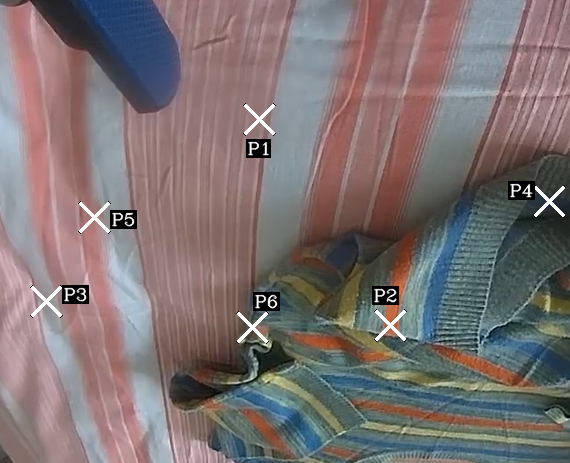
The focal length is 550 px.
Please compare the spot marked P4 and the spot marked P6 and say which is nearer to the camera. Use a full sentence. Between the spot marked P6 and the spot marked P4, the nearer to the camera turns out to be the spot marked P4.
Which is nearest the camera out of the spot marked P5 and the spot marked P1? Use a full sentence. Depth-wise, of the spot marked P5 and the spot marked P1, the nearer is the spot marked P1.
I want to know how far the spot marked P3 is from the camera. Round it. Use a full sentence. The range from the camera to the spot marked P3 is 40 centimetres.
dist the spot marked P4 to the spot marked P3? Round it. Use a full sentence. The spot marked P4 and the spot marked P3 sit about 36 centimetres from each other.
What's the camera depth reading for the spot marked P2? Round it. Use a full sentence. The camera is separated from the spot marked P2 by 29 centimetres.
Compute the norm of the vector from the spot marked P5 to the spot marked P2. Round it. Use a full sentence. Measured point to point, the spot marked P5 and the spot marked P2 are 20 centimetres apart.
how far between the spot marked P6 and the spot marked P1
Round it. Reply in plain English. Straight-line distance, the spot marked P6 to the spot marked P1: 14 centimetres.
